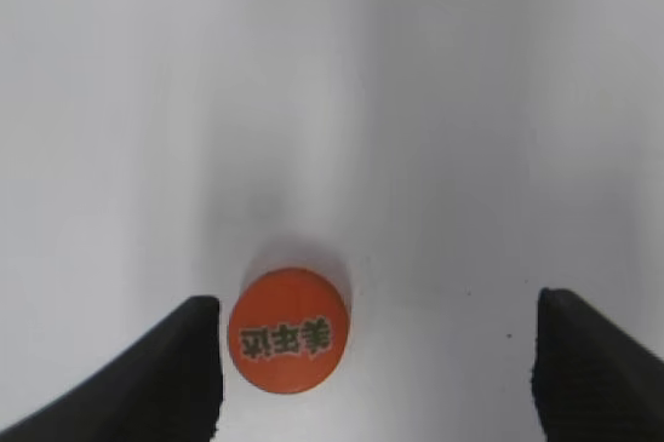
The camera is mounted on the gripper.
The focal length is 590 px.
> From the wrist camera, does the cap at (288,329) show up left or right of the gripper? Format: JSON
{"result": "left"}
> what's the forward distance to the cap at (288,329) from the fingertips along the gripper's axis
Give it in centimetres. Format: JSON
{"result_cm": 1.4}
